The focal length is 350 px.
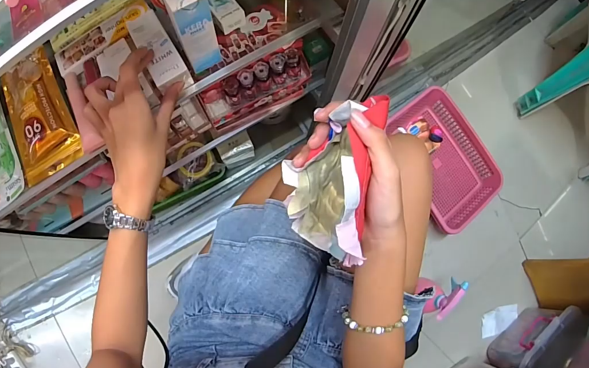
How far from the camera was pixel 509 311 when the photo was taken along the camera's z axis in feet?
2.648

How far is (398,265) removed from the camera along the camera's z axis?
1.032ft

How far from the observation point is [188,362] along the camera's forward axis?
38.5cm

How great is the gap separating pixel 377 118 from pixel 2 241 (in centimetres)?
102.2

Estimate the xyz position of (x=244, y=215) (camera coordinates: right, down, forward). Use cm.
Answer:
(-7.2, 4.6, 50.5)

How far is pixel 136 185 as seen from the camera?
313mm

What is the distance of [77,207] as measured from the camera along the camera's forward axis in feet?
1.728

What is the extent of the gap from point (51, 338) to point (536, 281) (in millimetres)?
1343

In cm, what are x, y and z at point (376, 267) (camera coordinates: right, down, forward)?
(7.7, 7.7, 31.6)

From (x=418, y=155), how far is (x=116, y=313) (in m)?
0.373

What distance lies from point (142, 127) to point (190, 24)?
108mm

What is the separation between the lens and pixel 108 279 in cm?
32.1

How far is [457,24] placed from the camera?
0.830m

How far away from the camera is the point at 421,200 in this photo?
15.32 inches

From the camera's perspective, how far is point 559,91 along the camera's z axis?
0.687 metres

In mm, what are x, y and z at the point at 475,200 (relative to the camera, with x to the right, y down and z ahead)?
(451, 50, 793)
